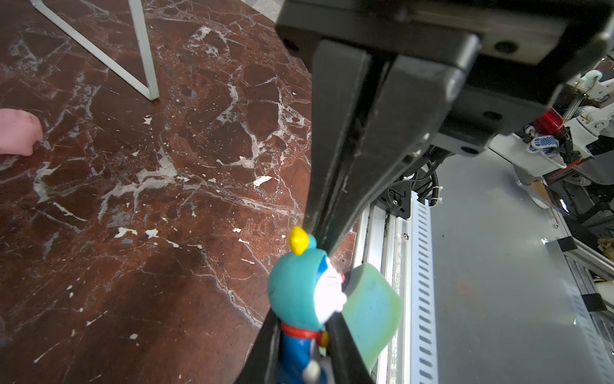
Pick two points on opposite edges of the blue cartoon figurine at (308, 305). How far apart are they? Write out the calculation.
True size ≈ 2.7 cm
Opposite edges: (270, 305), (343, 305)
Size in the image = 343 − 270 = 73 px
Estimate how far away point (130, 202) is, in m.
0.223
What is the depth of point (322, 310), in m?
0.074
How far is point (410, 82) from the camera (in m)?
0.065
